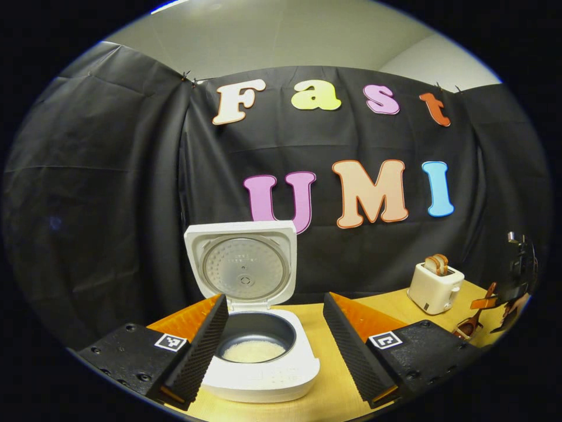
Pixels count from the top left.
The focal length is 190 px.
The z-distance from the camera to the point at x=168, y=184 is 68.2cm.
The point at x=371, y=155 lies at roughly 67.6cm from the camera.
The distance from the camera to the point at x=128, y=174 is 47.7cm.
Of the point at x=131, y=128 and the point at x=292, y=247, nearest the camera position is the point at x=292, y=247.
The point at x=168, y=184 and the point at x=131, y=128 sit about 32.4cm from each other.
Along the camera's viewing axis, the point at x=329, y=262 is 70.6cm out.
The range from the camera to the point at x=400, y=157 is 65.4cm.
